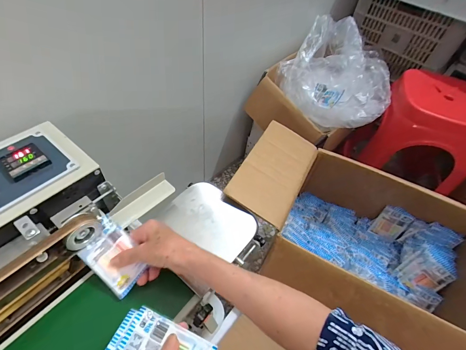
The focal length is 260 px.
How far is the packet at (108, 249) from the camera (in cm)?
37.2
